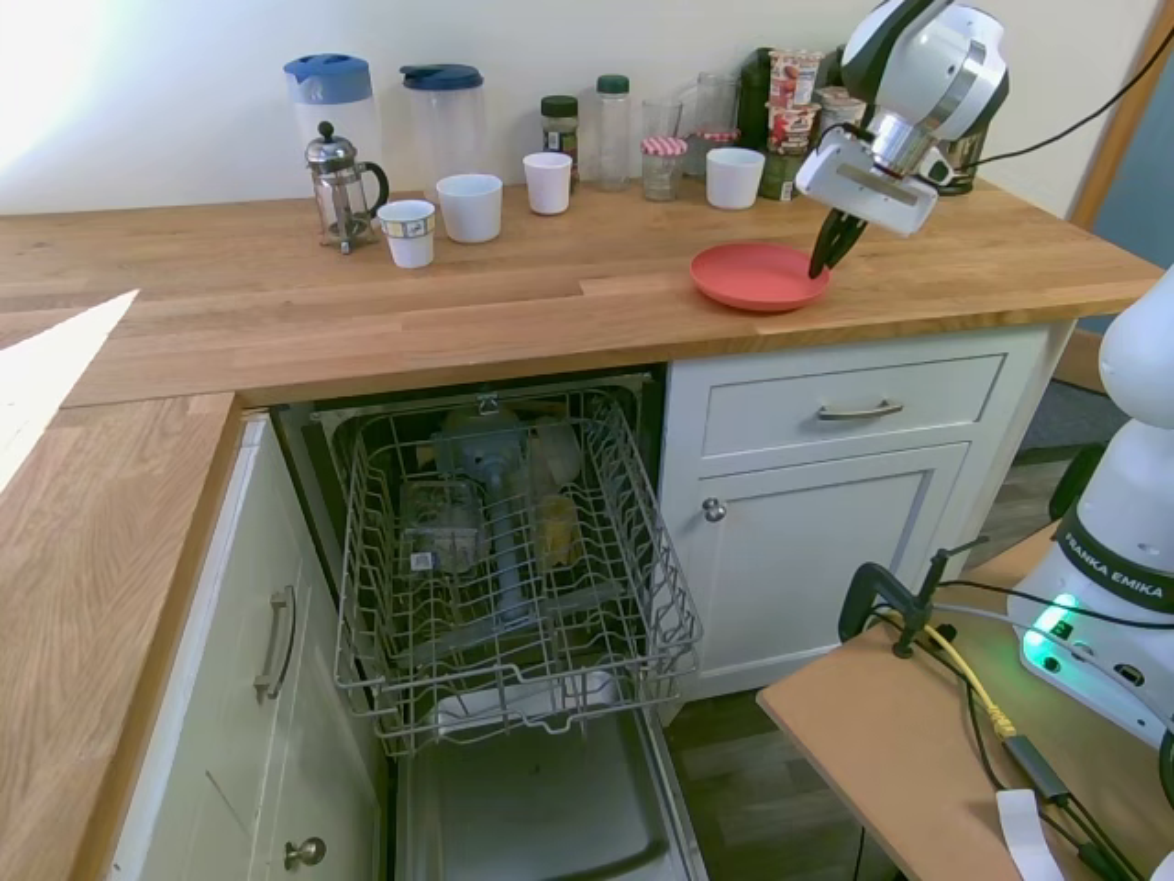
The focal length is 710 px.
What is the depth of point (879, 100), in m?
0.792
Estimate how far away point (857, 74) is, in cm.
77.3
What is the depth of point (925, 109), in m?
0.778
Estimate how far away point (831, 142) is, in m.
0.890
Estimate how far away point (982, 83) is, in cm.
75.0
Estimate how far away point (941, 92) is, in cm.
76.0
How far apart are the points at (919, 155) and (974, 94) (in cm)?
12.7
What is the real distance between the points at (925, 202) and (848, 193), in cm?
11.7
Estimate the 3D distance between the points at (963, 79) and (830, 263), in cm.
28.5
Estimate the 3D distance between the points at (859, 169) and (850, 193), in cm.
3.0
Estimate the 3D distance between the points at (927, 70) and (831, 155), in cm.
15.0
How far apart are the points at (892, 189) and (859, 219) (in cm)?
5.2
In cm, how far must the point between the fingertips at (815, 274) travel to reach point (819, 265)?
2.3
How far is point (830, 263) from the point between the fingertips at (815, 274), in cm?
2.7
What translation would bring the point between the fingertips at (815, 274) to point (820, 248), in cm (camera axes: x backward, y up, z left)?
2.4, 3.1, 0.0
